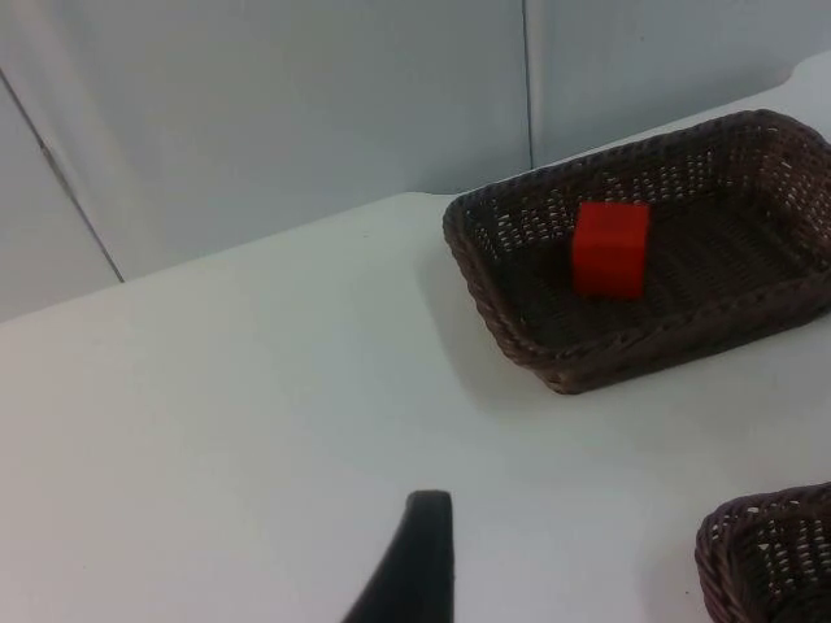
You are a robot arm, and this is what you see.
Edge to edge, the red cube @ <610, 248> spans 48mm.
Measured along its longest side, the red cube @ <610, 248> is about 68mm.
